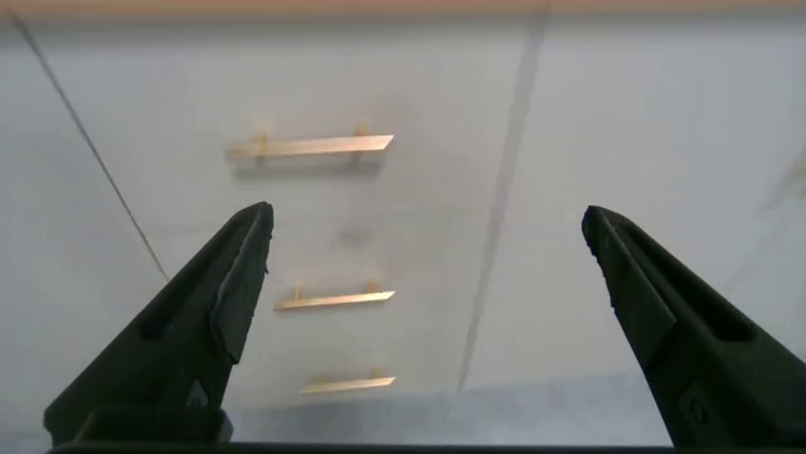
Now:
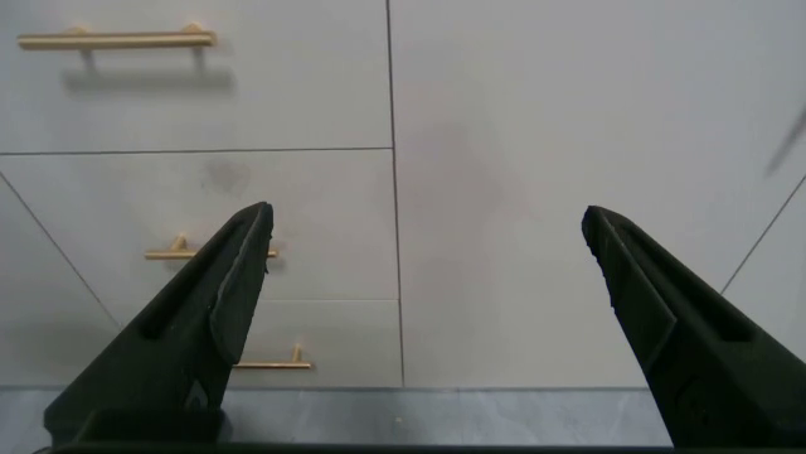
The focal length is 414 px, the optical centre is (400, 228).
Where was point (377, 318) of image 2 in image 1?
[453, 337]
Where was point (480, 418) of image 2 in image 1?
[517, 409]
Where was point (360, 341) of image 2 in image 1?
[435, 356]
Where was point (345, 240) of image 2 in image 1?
[445, 280]
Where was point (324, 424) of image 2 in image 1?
[387, 431]
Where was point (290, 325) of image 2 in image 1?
[380, 350]
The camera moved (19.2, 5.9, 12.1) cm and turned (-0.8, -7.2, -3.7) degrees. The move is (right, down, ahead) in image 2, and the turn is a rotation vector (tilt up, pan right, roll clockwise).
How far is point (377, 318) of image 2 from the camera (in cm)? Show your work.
Same point in image 1: (453, 337)
Lens distortion: small
With the camera's turn undone = (453, 337) rotated by (0.8, 7.2, 3.7) degrees = (500, 338)
Parallax in x = 500 - 377 = 123 px
Pixels from centre = 500 - 400 = 100 px
Depth = (focal length * move right - pixels from centre * move ahead) / parallax = (414 * 19.2 - 100 * 12.1) / 123 = (7948.8 - 1210) / 123 = 6738.8 / 123 = 54.8 cm
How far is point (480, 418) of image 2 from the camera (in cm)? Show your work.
Same point in image 1: (517, 409)
Lens distortion: small
With the camera's turn undone = (517, 409) rotated by (0.8, 7.2, 3.7) degrees = (562, 419)
Parallax in x = 562 - 480 = 82 px
Pixels from centre = 562 - 400 = 162 px
Depth = (focal length * move right - pixels from centre * move ahead) / parallax = (414 * 19.2 - 162 * 12.1) / 82 = (7948.8 - 1960.2) / 82 = 5988.6 / 82 = 73.0 cm
